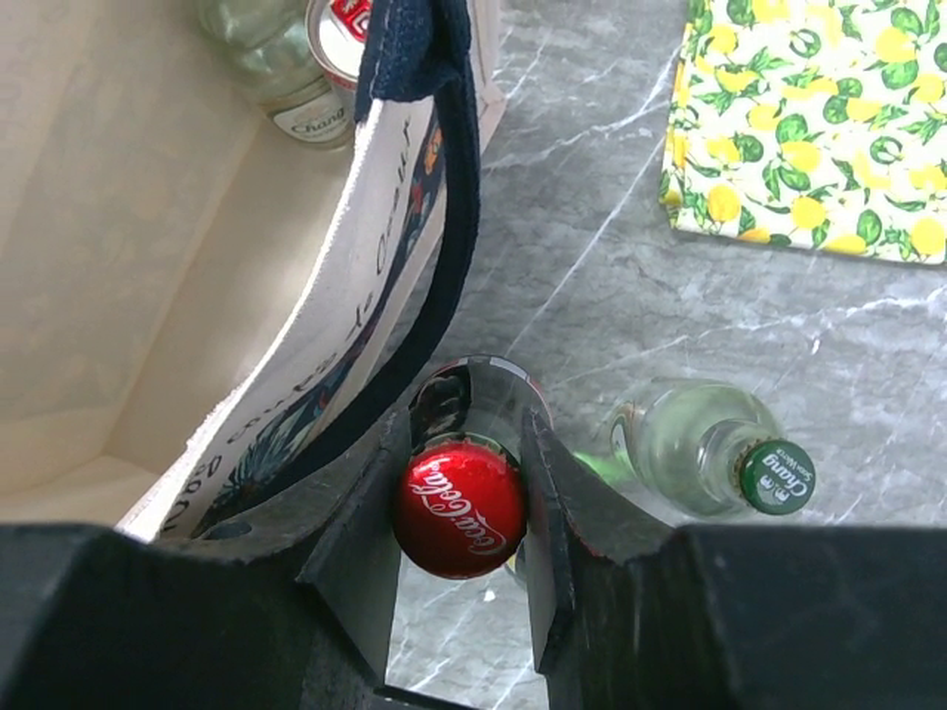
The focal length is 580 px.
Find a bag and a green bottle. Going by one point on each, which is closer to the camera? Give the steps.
Bag: at (172, 274), depth ≈ 36.0 cm
Green bottle: at (699, 443), depth ≈ 23.6 cm
Depths: 23.6 < 36.0
Closer to the camera: green bottle
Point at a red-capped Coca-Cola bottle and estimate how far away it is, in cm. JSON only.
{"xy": [462, 469], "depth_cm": 10.8}
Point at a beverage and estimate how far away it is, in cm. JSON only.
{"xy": [258, 36], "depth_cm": 25.1}
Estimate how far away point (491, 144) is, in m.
0.377
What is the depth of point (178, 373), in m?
0.373
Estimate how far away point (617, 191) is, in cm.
37.5
